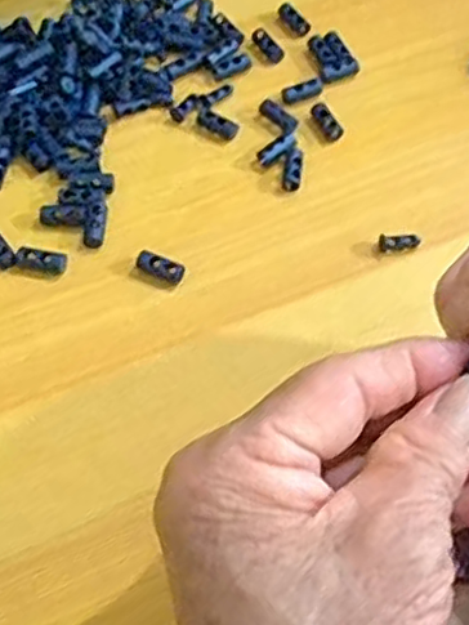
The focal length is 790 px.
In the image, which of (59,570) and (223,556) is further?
(59,570)

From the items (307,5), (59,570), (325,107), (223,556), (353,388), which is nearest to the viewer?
(223,556)

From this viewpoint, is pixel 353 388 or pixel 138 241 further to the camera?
pixel 138 241

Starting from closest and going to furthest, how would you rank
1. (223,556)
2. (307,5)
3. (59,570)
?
(223,556) < (59,570) < (307,5)

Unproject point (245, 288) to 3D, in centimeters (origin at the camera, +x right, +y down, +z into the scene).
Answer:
(0.4, -1.0, 30.7)

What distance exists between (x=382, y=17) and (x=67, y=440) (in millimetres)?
256

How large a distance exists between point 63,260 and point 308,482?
0.164 meters

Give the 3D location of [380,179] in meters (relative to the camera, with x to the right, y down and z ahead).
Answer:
(0.064, -0.058, 0.337)

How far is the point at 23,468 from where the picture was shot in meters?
0.274

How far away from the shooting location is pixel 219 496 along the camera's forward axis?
17.7 cm

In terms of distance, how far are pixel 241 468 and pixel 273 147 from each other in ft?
0.620

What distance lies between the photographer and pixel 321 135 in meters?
0.345

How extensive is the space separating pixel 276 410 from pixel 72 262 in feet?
0.488

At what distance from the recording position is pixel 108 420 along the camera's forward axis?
0.926 ft

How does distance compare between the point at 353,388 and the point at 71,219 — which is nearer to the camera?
the point at 353,388

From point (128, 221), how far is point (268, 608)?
19.2cm

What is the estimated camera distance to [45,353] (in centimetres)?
29.3

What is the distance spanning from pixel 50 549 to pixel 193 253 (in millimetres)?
122

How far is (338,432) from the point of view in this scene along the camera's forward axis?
0.190 m

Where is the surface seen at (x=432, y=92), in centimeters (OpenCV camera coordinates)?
(9.4, -10.5, 36.4)

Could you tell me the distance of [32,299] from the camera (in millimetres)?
303

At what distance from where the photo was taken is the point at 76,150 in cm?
33.3

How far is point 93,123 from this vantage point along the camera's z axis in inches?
13.45
